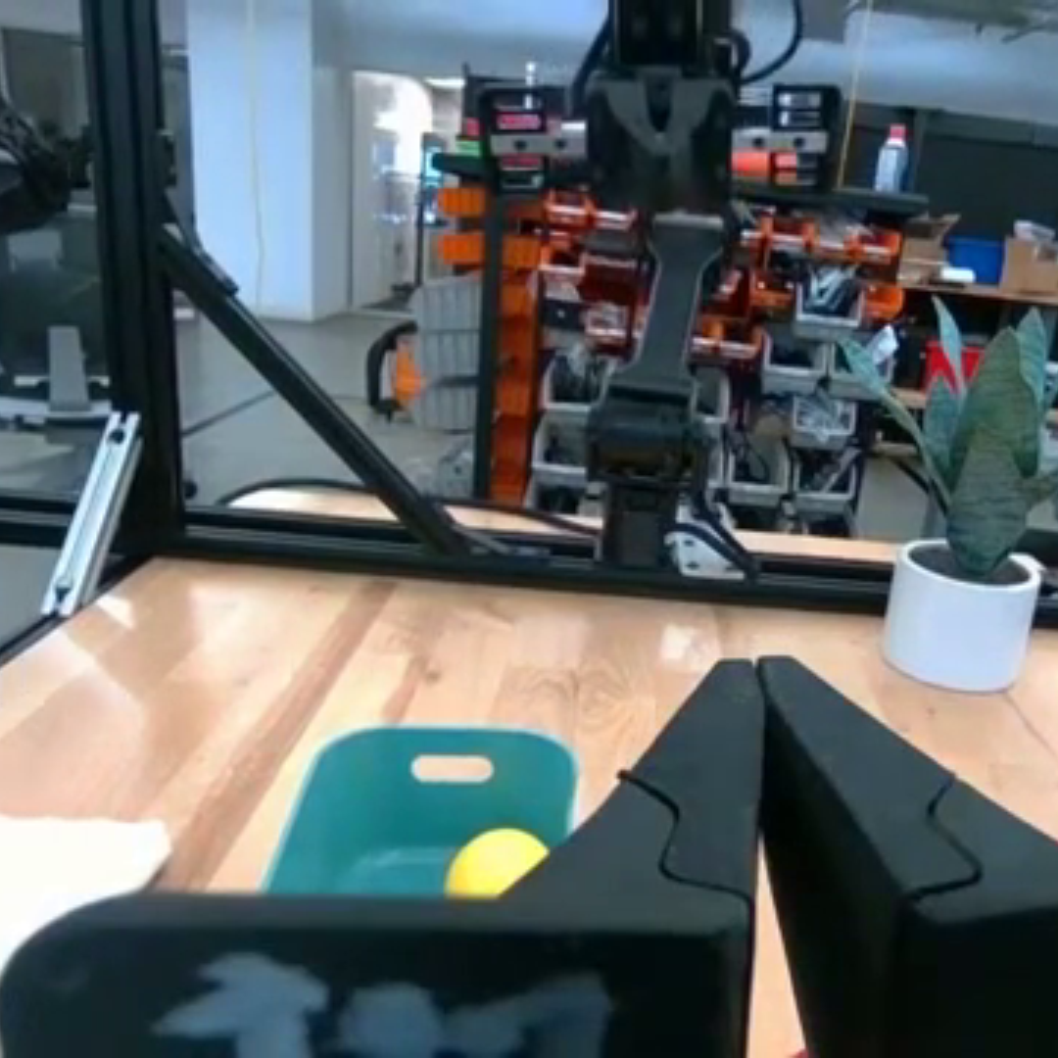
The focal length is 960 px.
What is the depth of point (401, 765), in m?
0.398
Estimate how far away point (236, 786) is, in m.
0.447
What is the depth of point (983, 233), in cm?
417.3
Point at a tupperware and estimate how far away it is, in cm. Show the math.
Location: (421, 809)
Opposite edges: (292, 809), (574, 809)
Size in the image = 574 - 292 = 282 px
Actual size ≈ 10.8 cm
Depth = focal length × actual size / size in the image = 960 × 10.8 / 282 = 36.8 cm
